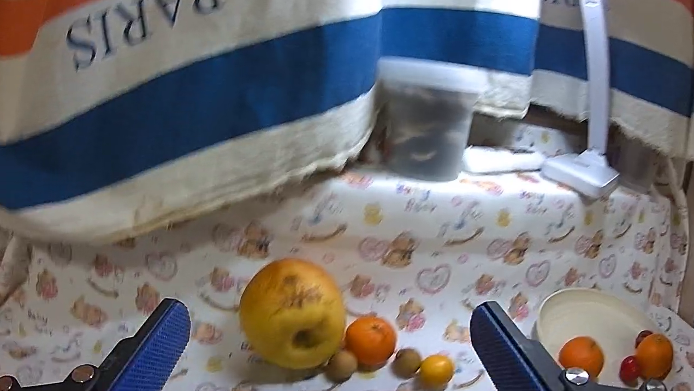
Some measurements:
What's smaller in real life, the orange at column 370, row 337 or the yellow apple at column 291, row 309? The orange
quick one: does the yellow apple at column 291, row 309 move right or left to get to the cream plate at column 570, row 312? Right
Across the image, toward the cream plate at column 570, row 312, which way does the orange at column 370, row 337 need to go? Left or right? Right
